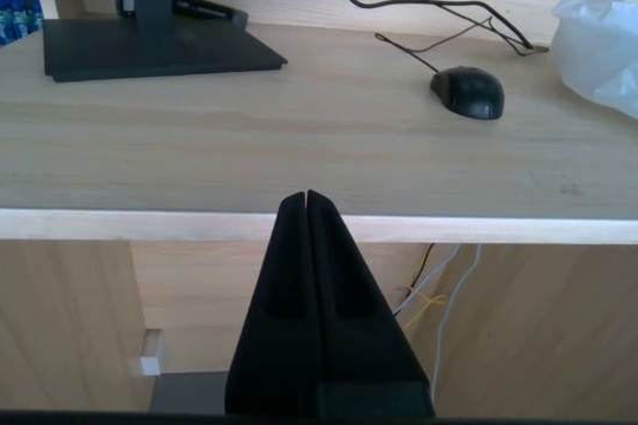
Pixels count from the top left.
teleop here, will the black mouse at column 466, row 87 fit between the pads at 30 mm open? Yes or no? -> No
what is distance of the bag at column 605, row 36 to the camera -> 376 mm
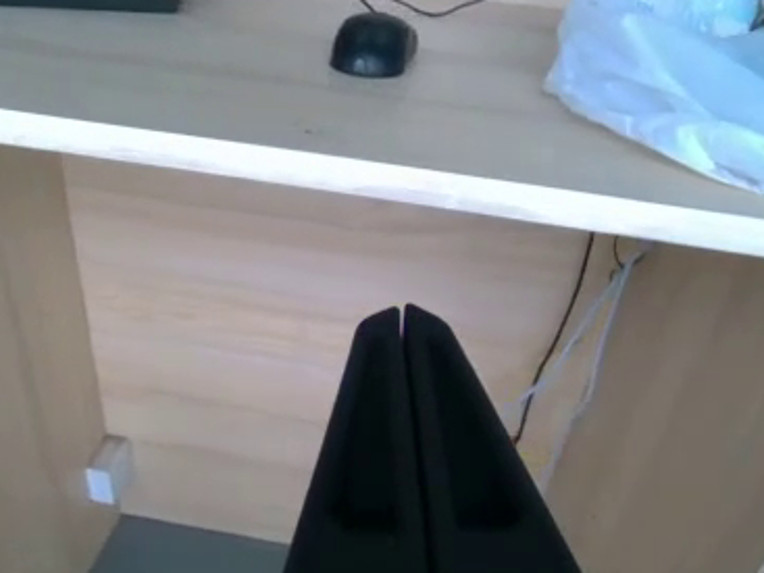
what is distance of the black mouse at column 375, row 44 to the camera -> 436 mm
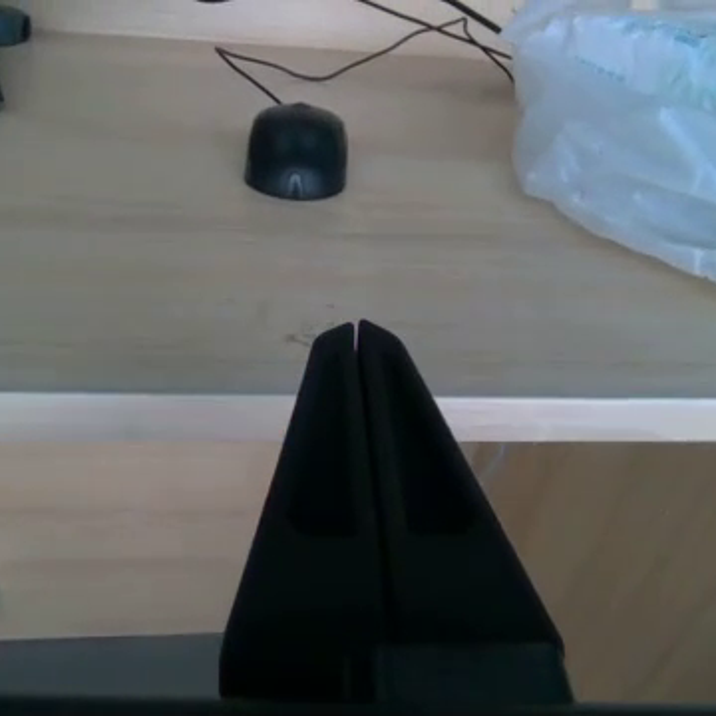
what is distance of the black mouse at column 295, row 170 to the camera -> 325 mm
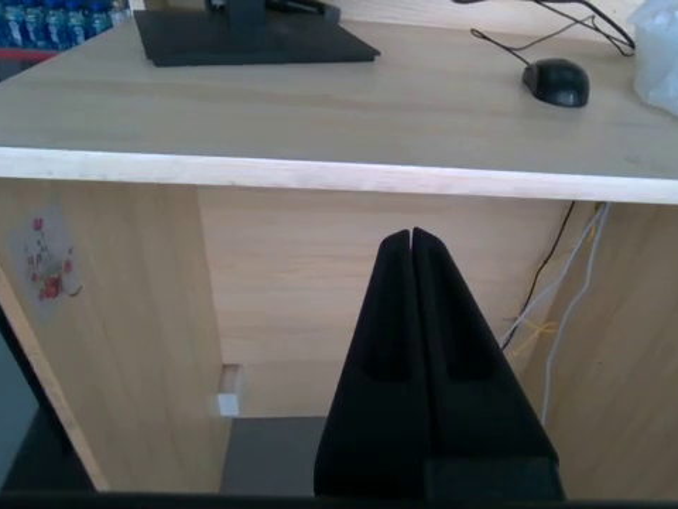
what is distance of the black mouse at column 555, row 78 to the camera -> 411 mm
